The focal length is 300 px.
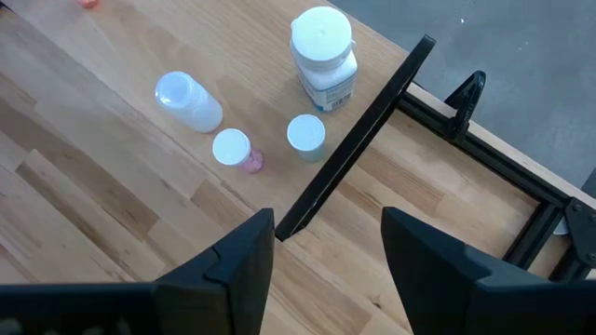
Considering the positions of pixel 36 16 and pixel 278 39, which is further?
pixel 36 16

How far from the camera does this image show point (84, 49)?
0.304 metres

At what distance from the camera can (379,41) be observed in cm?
27.8

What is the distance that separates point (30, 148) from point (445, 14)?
1.529 m

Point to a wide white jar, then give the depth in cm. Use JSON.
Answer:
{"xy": [322, 46], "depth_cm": 19.3}

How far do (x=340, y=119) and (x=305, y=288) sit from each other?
243 millimetres

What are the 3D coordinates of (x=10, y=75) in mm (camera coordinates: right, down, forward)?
(-468, -148, 477)

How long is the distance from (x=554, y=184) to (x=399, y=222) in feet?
1.315

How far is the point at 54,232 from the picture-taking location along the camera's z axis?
1.421ft

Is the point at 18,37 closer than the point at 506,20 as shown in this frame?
Yes

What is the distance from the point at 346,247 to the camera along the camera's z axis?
40.6 cm

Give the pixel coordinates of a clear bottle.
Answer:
(187, 100)

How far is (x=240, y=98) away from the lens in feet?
0.925

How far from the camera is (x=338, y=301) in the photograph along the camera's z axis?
397mm

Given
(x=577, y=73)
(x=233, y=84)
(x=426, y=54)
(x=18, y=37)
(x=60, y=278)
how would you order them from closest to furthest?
(x=426, y=54)
(x=233, y=84)
(x=60, y=278)
(x=18, y=37)
(x=577, y=73)

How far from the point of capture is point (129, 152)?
0.444 metres

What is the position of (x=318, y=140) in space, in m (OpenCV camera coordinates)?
(0.010, -0.019, 0.208)

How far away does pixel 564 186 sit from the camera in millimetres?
375

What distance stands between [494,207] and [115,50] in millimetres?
478
